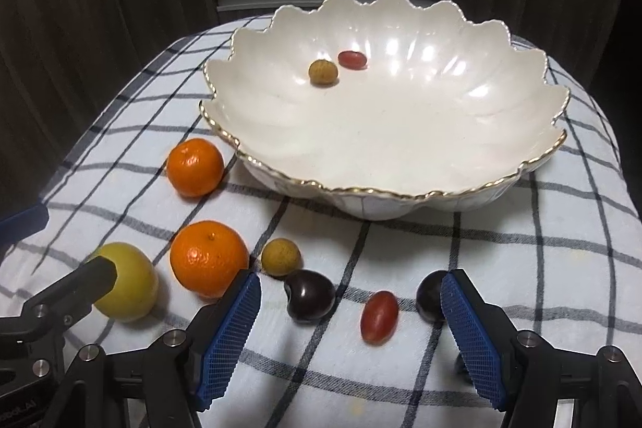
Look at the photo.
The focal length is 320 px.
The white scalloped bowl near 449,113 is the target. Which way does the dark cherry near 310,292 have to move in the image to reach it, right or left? right
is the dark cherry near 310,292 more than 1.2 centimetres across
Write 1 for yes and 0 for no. 1
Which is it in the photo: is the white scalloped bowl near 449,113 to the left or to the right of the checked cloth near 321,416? right
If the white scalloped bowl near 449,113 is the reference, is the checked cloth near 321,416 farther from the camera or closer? closer
